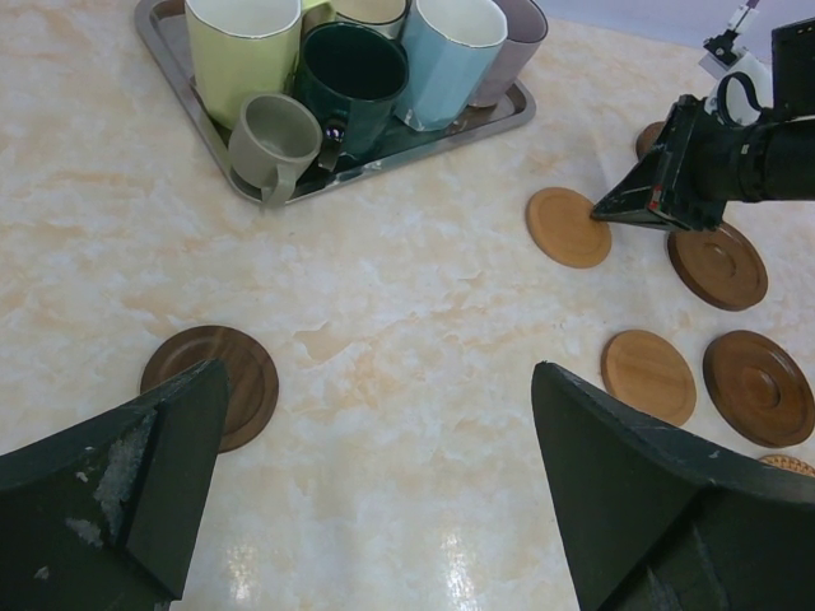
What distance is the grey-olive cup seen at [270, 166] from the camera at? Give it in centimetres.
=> Its depth is about 40.8 cm.
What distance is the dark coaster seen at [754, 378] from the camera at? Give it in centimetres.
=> Its depth is about 50.2 cm.
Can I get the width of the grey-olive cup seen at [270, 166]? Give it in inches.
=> It measures about 2.3 in.
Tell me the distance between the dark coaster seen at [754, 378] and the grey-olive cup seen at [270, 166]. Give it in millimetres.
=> Estimated: 469 mm.
